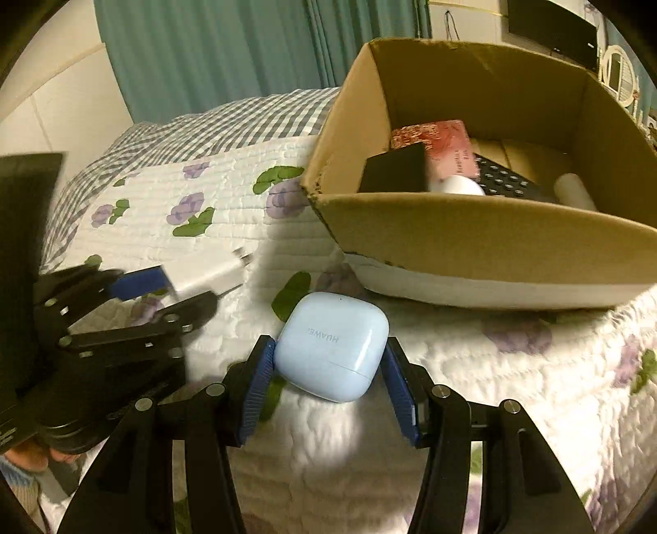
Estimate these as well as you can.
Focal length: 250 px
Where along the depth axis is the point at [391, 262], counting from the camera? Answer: 10.5cm
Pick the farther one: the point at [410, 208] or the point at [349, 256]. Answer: the point at [349, 256]
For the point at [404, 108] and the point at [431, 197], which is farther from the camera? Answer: the point at [404, 108]
